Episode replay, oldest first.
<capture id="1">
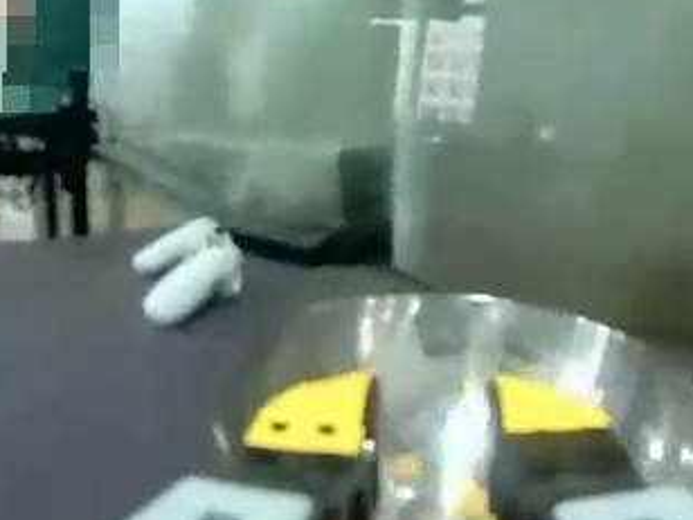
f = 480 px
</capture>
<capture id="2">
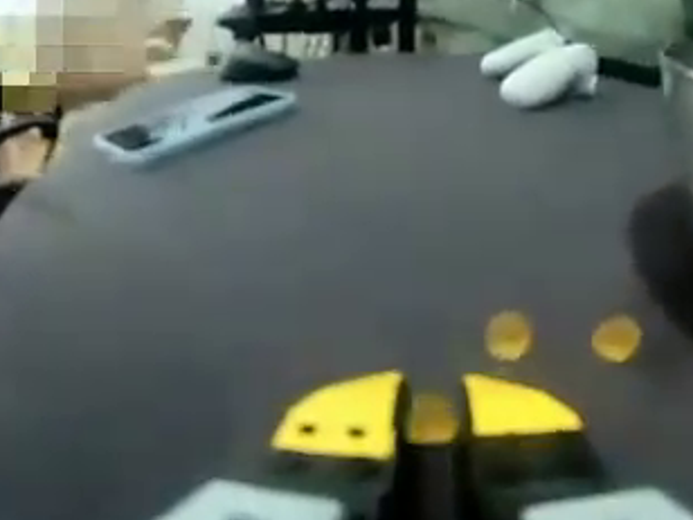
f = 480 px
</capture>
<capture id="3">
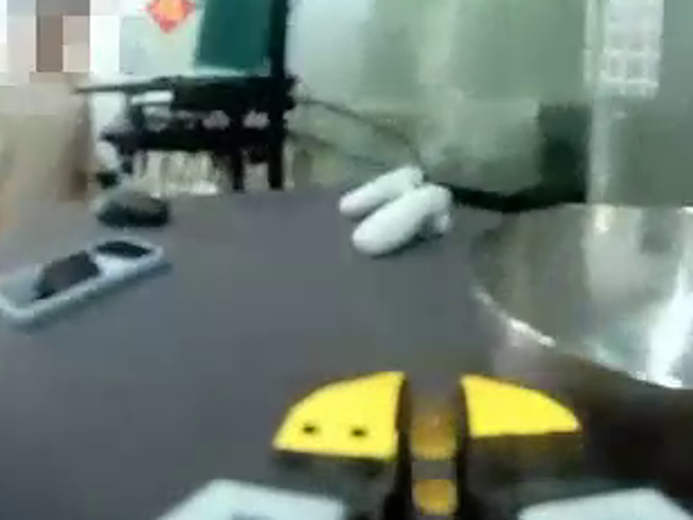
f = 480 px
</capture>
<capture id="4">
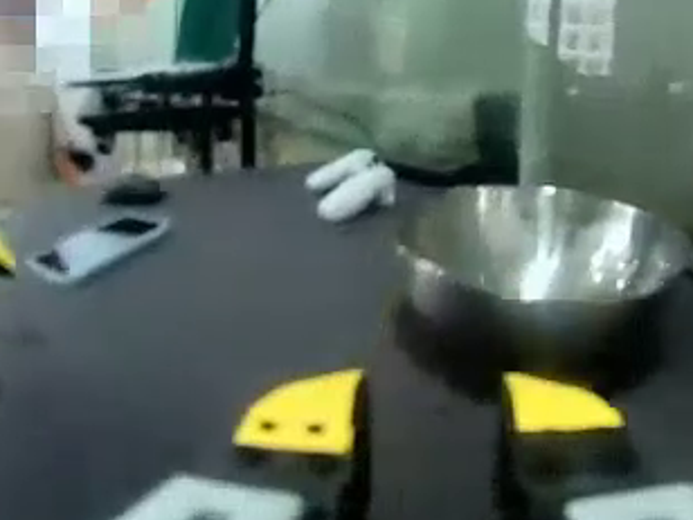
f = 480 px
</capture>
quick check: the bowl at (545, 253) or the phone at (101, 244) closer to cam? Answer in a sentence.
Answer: It looks like the bowl is nearer.
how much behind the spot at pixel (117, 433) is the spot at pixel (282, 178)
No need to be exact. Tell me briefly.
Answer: Approximately 50 centimeters.
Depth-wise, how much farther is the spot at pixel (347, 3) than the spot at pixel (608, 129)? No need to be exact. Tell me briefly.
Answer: Close to 51 centimeters.
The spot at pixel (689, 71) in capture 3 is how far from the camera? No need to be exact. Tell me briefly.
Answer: 40 centimeters.
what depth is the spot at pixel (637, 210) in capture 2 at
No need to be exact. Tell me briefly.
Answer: 21 centimeters or so.
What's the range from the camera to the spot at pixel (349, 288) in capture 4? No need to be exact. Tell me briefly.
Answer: Close to 42 centimeters.
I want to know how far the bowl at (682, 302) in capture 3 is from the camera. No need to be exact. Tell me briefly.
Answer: Somewhere near 21 centimeters.
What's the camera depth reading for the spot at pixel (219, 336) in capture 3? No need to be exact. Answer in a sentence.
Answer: The depth is 31 centimeters.
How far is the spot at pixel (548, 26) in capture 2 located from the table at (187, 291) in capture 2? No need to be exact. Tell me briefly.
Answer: Straight line: 91 centimeters.
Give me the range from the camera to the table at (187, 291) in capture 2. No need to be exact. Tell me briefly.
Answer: About 19 centimeters from the camera.
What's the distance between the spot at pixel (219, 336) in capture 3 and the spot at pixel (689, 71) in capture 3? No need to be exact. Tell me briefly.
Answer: About 54 centimeters, straight-line.
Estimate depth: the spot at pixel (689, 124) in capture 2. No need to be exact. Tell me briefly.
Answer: Depth: 12 centimeters.
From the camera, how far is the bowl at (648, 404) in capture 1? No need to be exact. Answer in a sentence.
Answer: It's 17 centimeters away.
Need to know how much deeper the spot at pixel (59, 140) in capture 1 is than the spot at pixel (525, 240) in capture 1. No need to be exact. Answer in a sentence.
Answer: It's 18 centimeters deeper.
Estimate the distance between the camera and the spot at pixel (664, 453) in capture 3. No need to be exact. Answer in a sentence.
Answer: The depth is 12 centimeters.
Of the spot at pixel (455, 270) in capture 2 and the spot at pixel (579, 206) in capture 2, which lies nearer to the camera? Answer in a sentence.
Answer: It looks like the spot at pixel (455, 270) in capture 2 is nearer.
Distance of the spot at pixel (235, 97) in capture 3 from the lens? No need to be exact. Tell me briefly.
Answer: About 79 centimeters from the camera.
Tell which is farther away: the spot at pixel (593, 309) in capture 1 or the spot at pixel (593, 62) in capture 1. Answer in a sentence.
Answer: It would be the spot at pixel (593, 309) in capture 1.
